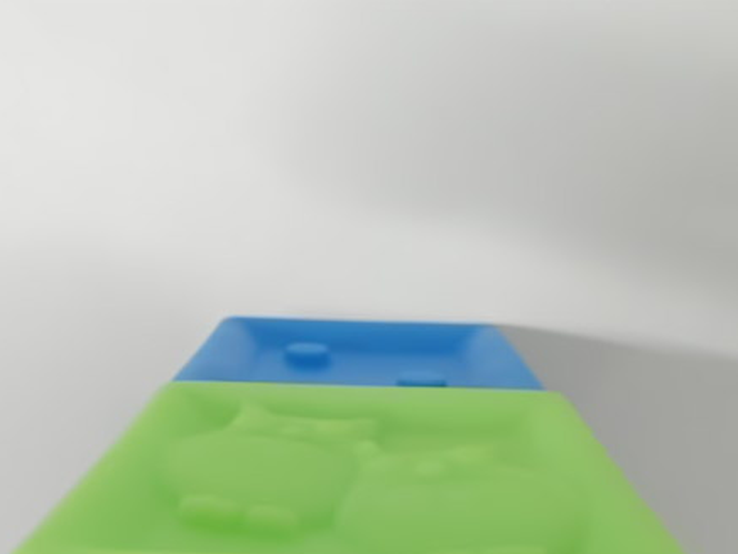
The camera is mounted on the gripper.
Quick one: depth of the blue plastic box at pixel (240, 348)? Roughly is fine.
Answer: 0.15 metres
